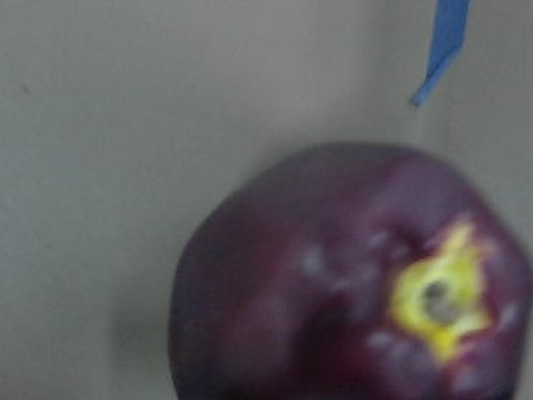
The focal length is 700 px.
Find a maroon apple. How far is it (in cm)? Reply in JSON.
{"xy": [353, 291], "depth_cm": 14.4}
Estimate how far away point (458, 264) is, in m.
0.153
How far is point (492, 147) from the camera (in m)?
0.210
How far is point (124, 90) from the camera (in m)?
0.187
